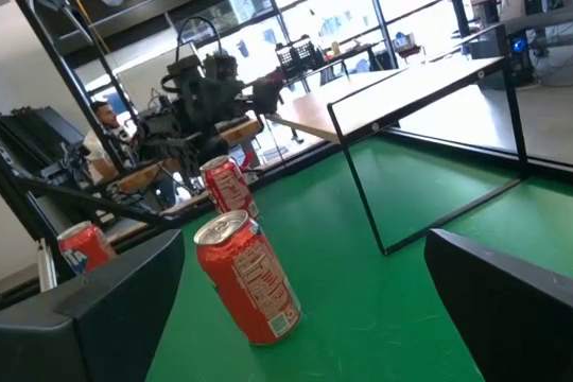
Q: How should I move — left/right, up/down — so the gripper aims at the red canned beverage at (238,261)? In cm, please. A rough figure will do.
A: Adjust 5 centimetres left and 11 centimetres down.
Q: tcp to the red canned beverage at (238,261) along the approach axis, how far
In cm, please. A rough figure will do.
A: 17 centimetres from the fingertips.
